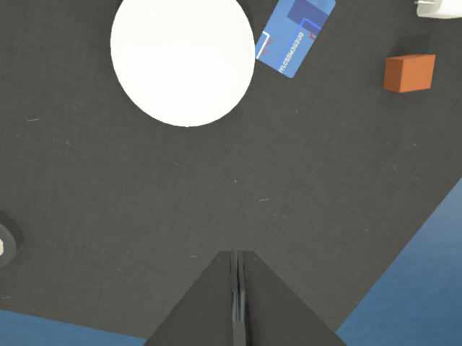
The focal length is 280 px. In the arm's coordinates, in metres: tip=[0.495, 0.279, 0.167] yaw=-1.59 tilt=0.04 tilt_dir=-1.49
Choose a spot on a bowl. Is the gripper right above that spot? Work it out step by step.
Bowl: pixel (183, 58)
Where the gripper would land: (219, 123)
Error right in the picture: about -0.037 m
Error up in the picture: about 0.073 m
Picture right, in the arm's axes = (cos(yaw), sin(yaw)) = (cos(-1.59), sin(-1.59)) = (-0.019, -1.000)
Picture up, in the arm's axes = (-sin(yaw), cos(yaw)) = (1.000, -0.019)
Move = error right * picture right + error up * picture up = -0.037 * (-0.019, -1.000) + 0.073 * (1.000, -0.019) = (0.074, 0.036) m
New position = tip + move = (0.495, 0.279) + (0.074, 0.036) = (0.569, 0.315) m
Length of the move = sqrt(0.074^2 + 0.036^2) = 0.082 m
Lined up (within 0.02 m)? 0.082 >= 0.02, so no
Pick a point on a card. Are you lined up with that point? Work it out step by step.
Card: pixel (291, 33)
Where the gripper would land: (219, 123)
Error right in the picture: about 0.078 m
Error up in the picture: about 0.098 m
Picture right, in the arm's axes = (cos(yaw), sin(yaw)) = (cos(-1.59), sin(-1.59)) = (-0.019, -1.000)
Picture up, in the arm's axes = (-sin(yaw), cos(yaw)) = (1.000, -0.019)
Move = error right * picture right + error up * picture up = 0.078 * (-0.019, -1.000) + 0.098 * (1.000, -0.019) = (0.097, -0.080) m
New position = tip + move = (0.495, 0.279) + (0.097, -0.080) = (0.592, 0.199) m
Length of the move = sqrt(0.097^2 + (-0.080)^2) = 0.126 m
Lined up (within 0.02 m)? 0.126 >= 0.02, so no
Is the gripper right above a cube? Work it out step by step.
Cube: pixel (408, 73)
Where the gripper would land: (219, 123)
Error right in the picture: about 0.198 m
Error up in the picture: about 0.060 m
Picture right, in the arm's axes = (cos(yaw), sin(yaw)) = (cos(-1.59), sin(-1.59)) = (-0.019, -1.000)
Picture up, in the arm's axes = (-sin(yaw), cos(yaw)) = (1.000, -0.019)
Move = error right * picture right + error up * picture up = 0.198 * (-0.019, -1.000) + 0.060 * (1.000, -0.019) = (0.056, -0.199) m
New position = tip + move = (0.495, 0.279) + (0.056, -0.199) = (0.551, 0.080) m
Length of the move = sqrt(0.056^2 + (-0.199)^2) = 0.207 m
Lined up (within 0.02 m)? 0.207 >= 0.02, so no
